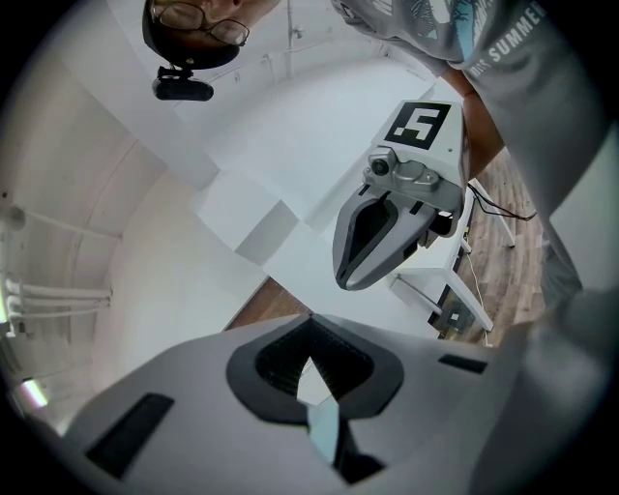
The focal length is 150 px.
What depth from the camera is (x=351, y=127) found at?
44.64 inches

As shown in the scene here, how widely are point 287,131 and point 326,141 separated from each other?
367 mm

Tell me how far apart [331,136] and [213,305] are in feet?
5.408

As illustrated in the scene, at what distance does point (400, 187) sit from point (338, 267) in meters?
0.098

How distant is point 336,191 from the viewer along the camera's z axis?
40.34 inches

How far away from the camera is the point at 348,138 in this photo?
1.106 meters

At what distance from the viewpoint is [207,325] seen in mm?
840

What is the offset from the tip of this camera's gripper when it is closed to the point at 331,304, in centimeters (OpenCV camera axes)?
(11.6, 31.3, 74.3)

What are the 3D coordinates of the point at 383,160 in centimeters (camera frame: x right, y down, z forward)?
(6.8, -7.9, 11.7)

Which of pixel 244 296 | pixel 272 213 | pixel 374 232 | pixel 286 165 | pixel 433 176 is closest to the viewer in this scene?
pixel 433 176

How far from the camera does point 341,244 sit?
0.483ft

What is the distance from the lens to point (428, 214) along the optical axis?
3.89 inches

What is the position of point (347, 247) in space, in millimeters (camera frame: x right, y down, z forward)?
(36, 2, 141)

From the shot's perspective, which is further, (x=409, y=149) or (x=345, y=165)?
(x=345, y=165)

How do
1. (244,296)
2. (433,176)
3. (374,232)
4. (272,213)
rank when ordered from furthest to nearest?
(244,296) > (272,213) > (374,232) > (433,176)

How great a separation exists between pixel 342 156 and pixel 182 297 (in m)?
1.698

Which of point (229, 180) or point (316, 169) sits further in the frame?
point (316, 169)

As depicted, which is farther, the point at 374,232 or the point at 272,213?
the point at 272,213

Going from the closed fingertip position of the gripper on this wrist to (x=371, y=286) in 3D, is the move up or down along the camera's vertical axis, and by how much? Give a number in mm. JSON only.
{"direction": "down", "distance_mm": 217}

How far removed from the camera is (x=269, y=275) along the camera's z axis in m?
0.879

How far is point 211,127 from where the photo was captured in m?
1.117

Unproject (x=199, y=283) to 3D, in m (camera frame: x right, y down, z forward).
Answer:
(-0.812, 0.286, 0.892)

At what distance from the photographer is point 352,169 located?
1064mm

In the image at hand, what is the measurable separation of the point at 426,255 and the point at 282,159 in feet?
3.865

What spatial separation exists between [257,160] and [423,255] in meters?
1.326

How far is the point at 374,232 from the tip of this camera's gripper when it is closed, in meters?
0.100

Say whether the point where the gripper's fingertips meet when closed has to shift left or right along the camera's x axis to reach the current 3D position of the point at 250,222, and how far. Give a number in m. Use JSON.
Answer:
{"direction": "left", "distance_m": 0.346}
